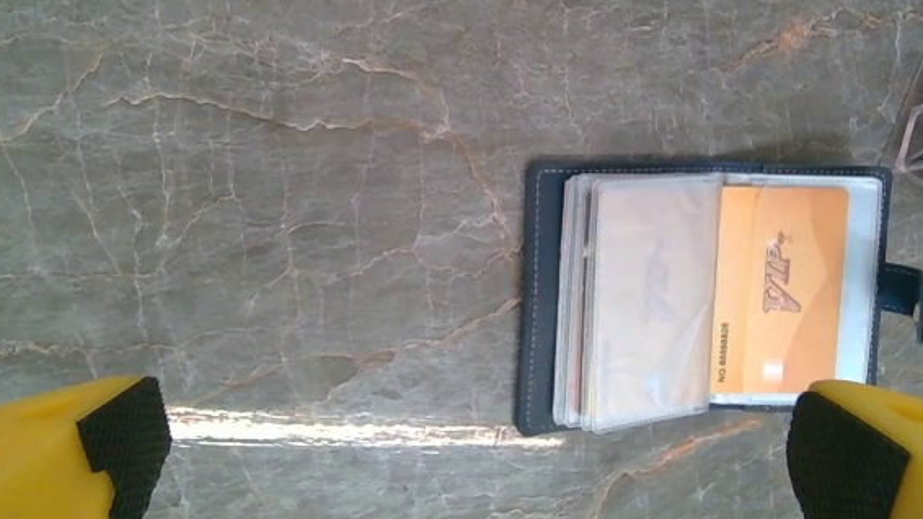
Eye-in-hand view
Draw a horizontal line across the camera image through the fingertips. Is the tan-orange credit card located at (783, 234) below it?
No.

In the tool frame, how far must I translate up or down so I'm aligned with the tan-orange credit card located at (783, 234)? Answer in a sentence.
The gripper's vertical error to the tan-orange credit card located at (783, 234), expressed in its own frame, is 62 millimetres down.

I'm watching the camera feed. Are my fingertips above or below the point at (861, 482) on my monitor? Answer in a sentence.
In the image, the fingertips are above the point at (861, 482).

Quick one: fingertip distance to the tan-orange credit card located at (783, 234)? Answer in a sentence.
The tan-orange credit card located at (783, 234) sits 204 millimetres from the gripper's fingertips.

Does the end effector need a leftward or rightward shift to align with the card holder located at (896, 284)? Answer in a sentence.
The side of the gripper that the card holder located at (896, 284) is on is the right.

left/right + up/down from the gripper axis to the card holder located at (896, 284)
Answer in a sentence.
Aligning the claw with the card holder located at (896, 284) in gripper coordinates takes 175 millimetres right and 86 millimetres down.

